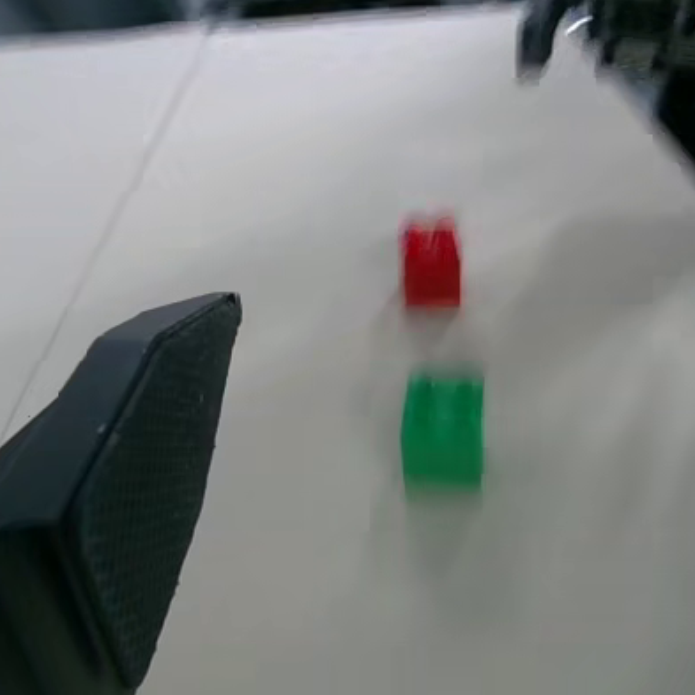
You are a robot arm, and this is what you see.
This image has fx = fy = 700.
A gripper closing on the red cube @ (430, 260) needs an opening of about 3cm.
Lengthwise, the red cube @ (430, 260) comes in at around 5cm.
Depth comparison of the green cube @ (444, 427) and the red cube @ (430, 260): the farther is the red cube.
